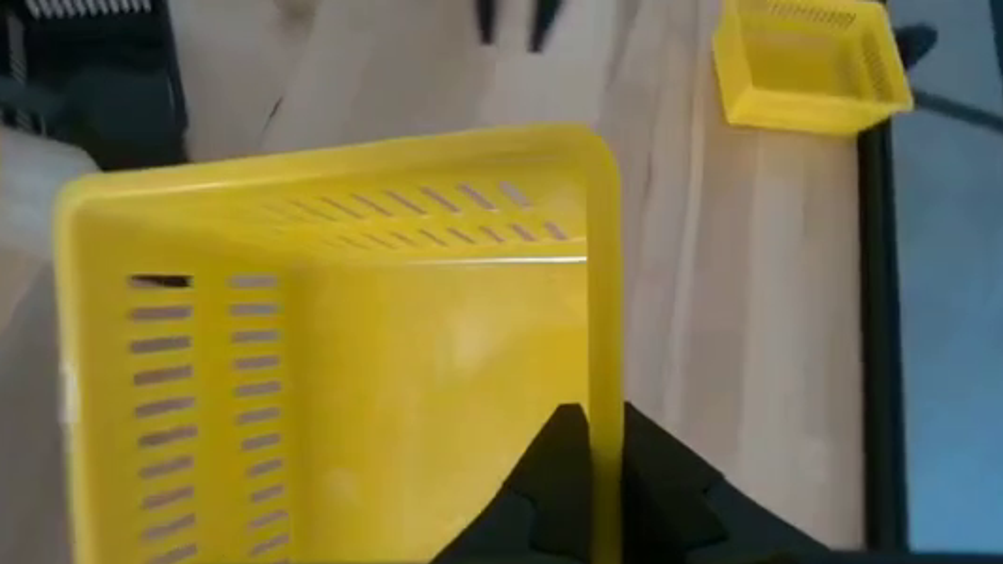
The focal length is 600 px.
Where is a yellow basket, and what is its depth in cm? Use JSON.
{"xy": [813, 78], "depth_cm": 56.3}
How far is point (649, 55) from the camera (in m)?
0.543
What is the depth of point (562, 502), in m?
0.067
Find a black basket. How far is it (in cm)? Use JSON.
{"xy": [83, 49], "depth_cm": 43.0}
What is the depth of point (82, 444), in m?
0.120
